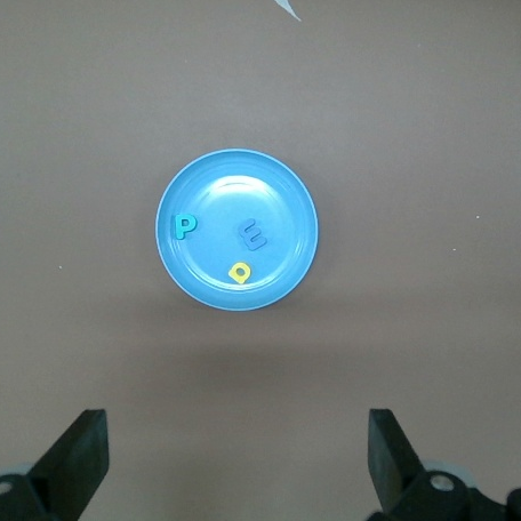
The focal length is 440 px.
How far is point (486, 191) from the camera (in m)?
0.561
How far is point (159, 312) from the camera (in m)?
0.574
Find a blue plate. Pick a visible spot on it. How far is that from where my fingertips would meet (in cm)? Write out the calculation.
Where the fingertips would meet: pixel (239, 419), depth ≈ 16.4 cm
Blue plate: pixel (231, 187), depth ≈ 55.1 cm
Forward = object depth - fingertip depth = 55.1 - 16.4 = 38.7 cm
Right of the fingertips ≈ -3.4 cm
Down from the fingertips ≈ -14.2 cm
Distance = √(forward² + right² + down²) = √(38.7² + (-3.4)² + (-14.2)²) = 41.4 cm
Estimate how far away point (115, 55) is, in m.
0.535
